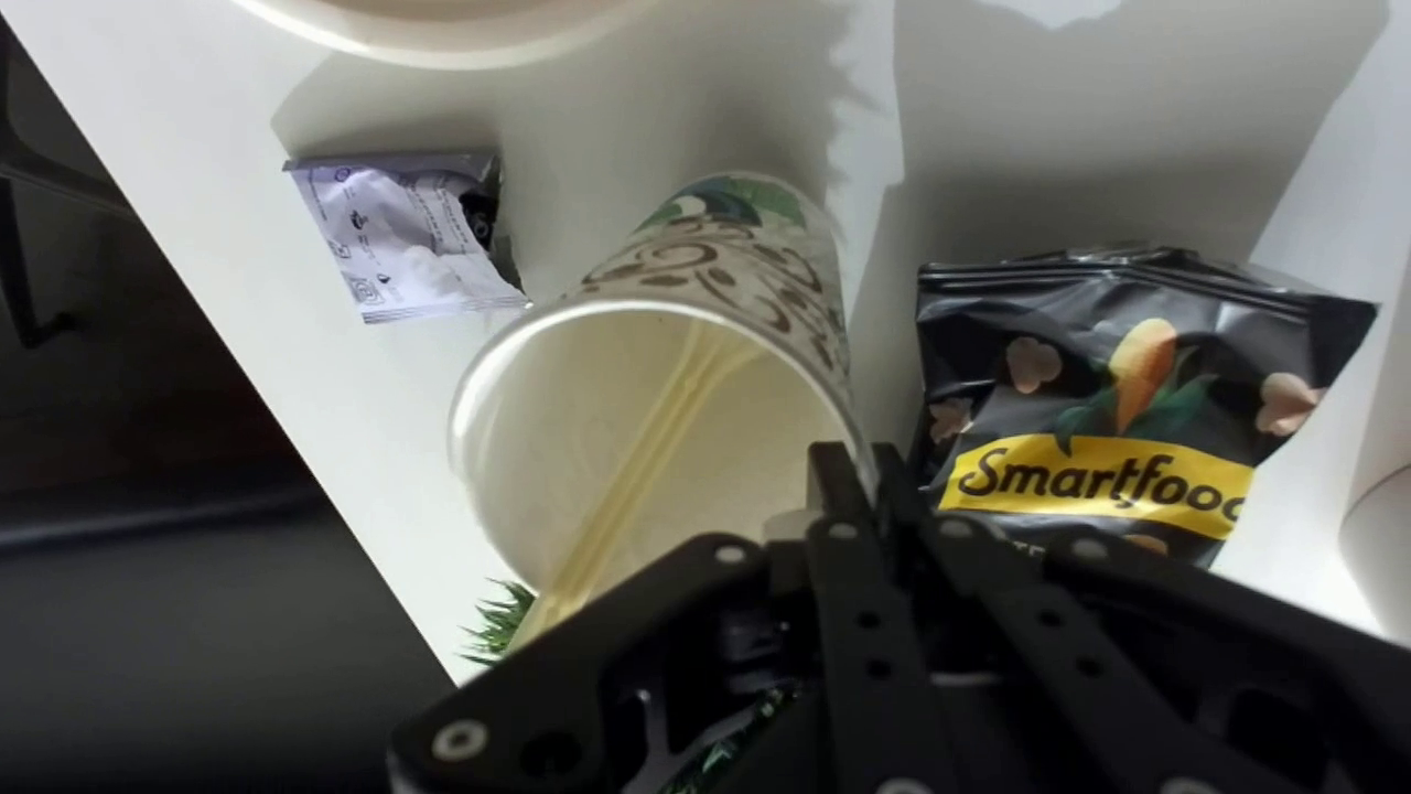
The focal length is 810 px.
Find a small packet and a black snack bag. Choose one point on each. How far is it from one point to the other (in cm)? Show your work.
Small packet: at (409, 238), depth ≈ 26.3 cm
Black snack bag: at (1089, 441), depth ≈ 24.4 cm
Difference across the image ≈ 22.2 cm
Depth difference = 26.3 - 24.4 = 1.9 cm
Distance = sqrt(difference across the image^2 + depth difference^2) = sqrt(22.2^2 + 1.9^2) = 22.3 cm
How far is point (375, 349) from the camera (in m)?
0.301
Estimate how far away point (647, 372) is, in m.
0.202
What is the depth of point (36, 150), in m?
1.054
